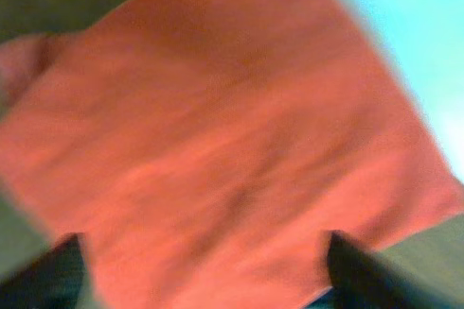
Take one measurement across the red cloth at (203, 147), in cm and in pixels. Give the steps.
Real size: about 21.8 cm
Endpoints: (51, 238), (371, 48)
Size in the image = sqrt((371 - 51)^2 + (238 - 48)^2) = 372 px
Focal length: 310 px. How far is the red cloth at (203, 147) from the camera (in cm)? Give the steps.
Distance = focal length * real size / size in the image = 310 * 21.8 / 372 = 18.2 cm
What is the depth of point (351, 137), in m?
0.17
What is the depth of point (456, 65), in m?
0.24
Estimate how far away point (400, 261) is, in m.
0.32
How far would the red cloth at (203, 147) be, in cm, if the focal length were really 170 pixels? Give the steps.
Distance = focal length * real size / size in the image = 170 * 21.8 / 372 = 10.0 cm
